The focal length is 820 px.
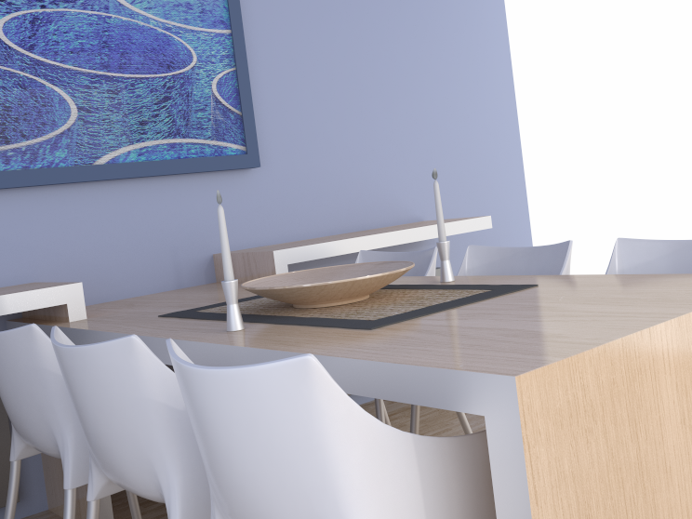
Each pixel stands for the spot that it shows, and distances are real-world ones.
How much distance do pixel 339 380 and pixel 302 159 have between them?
246 cm

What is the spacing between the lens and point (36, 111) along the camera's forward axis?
303 centimetres

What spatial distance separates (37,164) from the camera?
9.93ft

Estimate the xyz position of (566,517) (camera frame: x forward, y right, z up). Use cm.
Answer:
(127, 34, -39)

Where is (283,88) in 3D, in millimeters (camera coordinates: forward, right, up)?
(3815, -293, 795)

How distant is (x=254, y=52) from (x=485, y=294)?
2.07 metres

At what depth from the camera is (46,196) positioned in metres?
3.12

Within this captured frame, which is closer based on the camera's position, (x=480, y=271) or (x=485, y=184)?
(x=480, y=271)

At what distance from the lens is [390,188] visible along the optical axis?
4.23 meters

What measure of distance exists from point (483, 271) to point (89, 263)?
4.96 feet

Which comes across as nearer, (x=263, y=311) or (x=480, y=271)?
(x=263, y=311)

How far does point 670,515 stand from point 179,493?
0.93 meters

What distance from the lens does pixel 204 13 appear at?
3478 mm

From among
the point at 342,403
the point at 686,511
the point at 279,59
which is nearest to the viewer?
the point at 342,403

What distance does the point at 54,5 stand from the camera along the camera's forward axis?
10.1ft

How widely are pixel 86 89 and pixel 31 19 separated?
31 centimetres

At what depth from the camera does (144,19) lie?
10.8 ft

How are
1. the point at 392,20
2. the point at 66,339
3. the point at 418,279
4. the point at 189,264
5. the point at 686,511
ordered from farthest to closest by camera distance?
the point at 392,20 → the point at 189,264 → the point at 418,279 → the point at 66,339 → the point at 686,511

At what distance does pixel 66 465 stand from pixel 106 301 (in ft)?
4.00

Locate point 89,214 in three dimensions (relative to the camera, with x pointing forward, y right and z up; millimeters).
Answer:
(3219, -999, 176)

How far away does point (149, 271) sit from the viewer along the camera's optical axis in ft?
11.1

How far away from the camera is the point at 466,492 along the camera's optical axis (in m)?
1.36

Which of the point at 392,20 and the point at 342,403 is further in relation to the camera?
the point at 392,20
